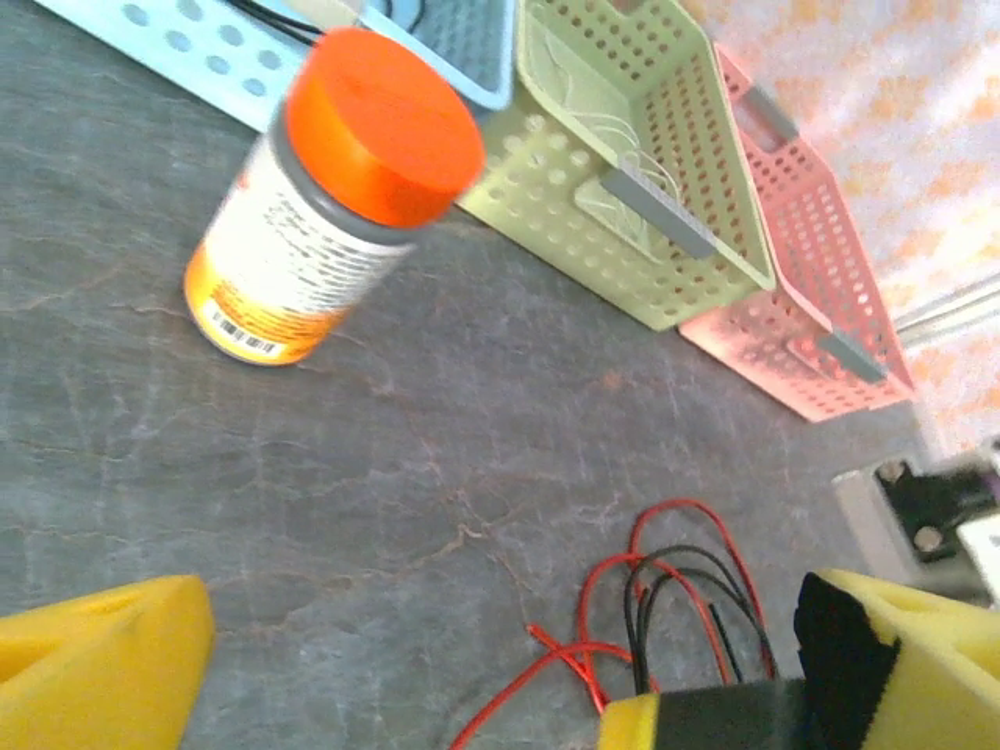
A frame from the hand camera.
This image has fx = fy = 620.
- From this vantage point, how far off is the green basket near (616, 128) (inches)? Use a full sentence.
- Relative to the camera, the green basket near (616, 128) sits at a depth of 20.2 inches.
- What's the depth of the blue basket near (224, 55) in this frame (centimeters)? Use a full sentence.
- In this image, the depth of the blue basket near (224, 55) is roughly 23.0 centimeters.
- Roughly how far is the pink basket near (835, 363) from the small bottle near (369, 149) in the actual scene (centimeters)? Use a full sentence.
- Measured point to point, the pink basket near (835, 363) and the small bottle near (369, 149) are 41.2 centimeters apart.
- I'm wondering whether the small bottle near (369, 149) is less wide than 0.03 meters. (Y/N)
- N.
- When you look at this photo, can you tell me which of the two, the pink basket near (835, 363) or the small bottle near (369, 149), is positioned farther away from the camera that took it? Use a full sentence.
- Of the pink basket near (835, 363) and the small bottle near (369, 149), the one with the larger depth is the pink basket.
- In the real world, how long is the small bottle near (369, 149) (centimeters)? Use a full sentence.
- The physical length of the small bottle near (369, 149) comes to roughly 11.4 centimeters.
